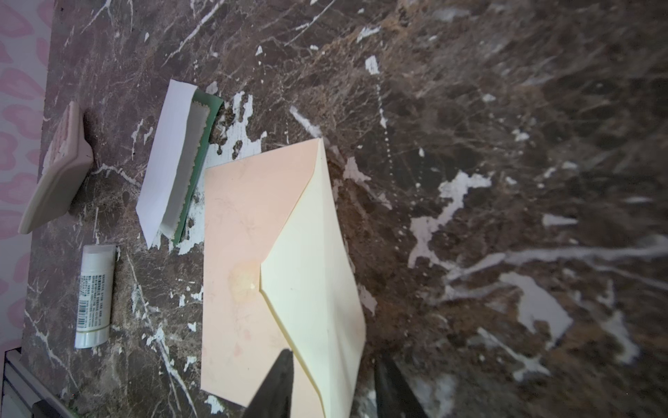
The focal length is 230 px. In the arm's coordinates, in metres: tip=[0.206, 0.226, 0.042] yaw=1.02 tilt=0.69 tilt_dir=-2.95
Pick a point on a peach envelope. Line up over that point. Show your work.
Peach envelope: at (281, 299)
Where the gripper would land: (361, 311)
Error right in the image ≈ -0.053 m
Error up in the image ≈ -0.002 m
Image right, in the arm's axes = (cos(yaw), sin(yaw)) = (cos(1.02), sin(1.02)) = (0.523, 0.852)
Image up, in the arm's axes = (-sin(yaw), cos(yaw)) = (-0.852, 0.523)
Move = error right * image right + error up * image up = -0.053 * (0.523, 0.852) + (-0.002) * (-0.852, 0.523) = (-0.026, -0.046) m
New position = tip + move = (0.206, 0.226) + (-0.026, -0.046) = (0.180, 0.180) m
Length of the move = sqrt((-0.026)^2 + (-0.046)^2) = 0.053 m
Lined up already (within 0.02 m)? 0.053 >= 0.02, so no
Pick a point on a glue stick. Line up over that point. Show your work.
Glue stick: at (98, 258)
Where the gripper would land: (361, 311)
Error right in the image ≈ -0.283 m
Error up in the image ≈ 0.007 m
Image right, in the arm's axes = (cos(yaw), sin(yaw)) = (cos(1.02), sin(1.02)) = (0.523, 0.852)
Image up, in the arm's axes = (-sin(yaw), cos(yaw)) = (-0.852, 0.523)
Move = error right * image right + error up * image up = -0.283 * (0.523, 0.852) + 0.007 * (-0.852, 0.523) = (-0.154, -0.237) m
New position = tip + move = (0.206, 0.226) + (-0.154, -0.237) = (0.052, -0.011) m
Length of the move = sqrt((-0.154)^2 + (-0.237)^2) = 0.283 m
Lined up already (within 0.02 m)? 0.283 >= 0.02, so no
